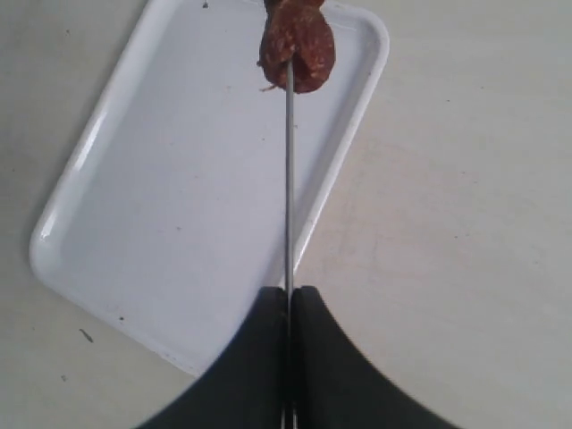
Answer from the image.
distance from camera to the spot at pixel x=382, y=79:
29.1cm.
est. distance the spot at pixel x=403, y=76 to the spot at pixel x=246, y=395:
25.8cm.
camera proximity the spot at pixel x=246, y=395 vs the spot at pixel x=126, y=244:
The spot at pixel x=246, y=395.
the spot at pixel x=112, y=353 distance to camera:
30.1cm.
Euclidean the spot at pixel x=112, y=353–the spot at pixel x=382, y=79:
25.9cm.
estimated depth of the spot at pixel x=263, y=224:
28.9cm.
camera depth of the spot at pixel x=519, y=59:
27.1cm.
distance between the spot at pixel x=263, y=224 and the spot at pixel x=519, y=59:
18.8cm.
